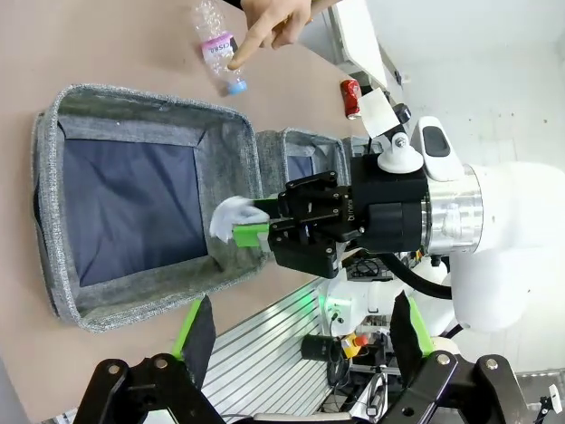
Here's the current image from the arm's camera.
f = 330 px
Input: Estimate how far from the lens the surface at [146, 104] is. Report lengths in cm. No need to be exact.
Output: approximately 32 cm
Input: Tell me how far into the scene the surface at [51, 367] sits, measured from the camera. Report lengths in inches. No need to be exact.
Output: approximately 10 in
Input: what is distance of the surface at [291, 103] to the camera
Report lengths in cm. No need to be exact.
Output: approximately 73 cm
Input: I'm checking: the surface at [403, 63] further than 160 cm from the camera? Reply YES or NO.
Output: YES
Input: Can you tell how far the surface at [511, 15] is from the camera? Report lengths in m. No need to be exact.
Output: approximately 2.12 m
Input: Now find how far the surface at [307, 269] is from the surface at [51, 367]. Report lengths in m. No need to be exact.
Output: approximately 0.29 m
